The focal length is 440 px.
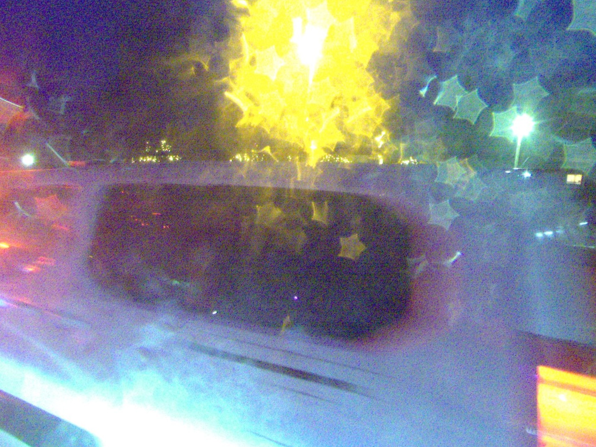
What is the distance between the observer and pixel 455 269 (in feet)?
4.19

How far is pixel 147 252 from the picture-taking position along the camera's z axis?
1.95 meters

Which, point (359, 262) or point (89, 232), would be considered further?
point (89, 232)

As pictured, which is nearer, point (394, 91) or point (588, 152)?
point (588, 152)

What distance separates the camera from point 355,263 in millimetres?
1373

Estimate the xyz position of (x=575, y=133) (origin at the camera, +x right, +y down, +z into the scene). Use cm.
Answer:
(75, -23, 122)

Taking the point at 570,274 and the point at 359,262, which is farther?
the point at 359,262

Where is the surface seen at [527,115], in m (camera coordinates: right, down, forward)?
(0.63, -0.28, 1.24)

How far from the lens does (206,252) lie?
1801mm

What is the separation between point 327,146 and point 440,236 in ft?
1.85

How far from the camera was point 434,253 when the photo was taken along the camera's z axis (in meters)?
1.31

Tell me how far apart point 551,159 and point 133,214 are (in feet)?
5.52

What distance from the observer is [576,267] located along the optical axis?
40.9 inches

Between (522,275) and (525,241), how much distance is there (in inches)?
3.4

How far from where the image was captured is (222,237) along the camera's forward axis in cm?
170

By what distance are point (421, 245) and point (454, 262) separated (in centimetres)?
11

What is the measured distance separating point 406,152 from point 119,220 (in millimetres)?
1345

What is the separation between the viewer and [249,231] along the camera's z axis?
1.64 meters

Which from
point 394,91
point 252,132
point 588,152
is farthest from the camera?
point 252,132

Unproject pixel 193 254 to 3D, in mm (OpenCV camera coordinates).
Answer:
(-482, 139, 2002)

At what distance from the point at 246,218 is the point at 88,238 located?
34.5 inches

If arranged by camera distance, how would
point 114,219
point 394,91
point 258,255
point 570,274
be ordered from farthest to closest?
1. point 114,219
2. point 258,255
3. point 394,91
4. point 570,274

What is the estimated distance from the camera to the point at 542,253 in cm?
111
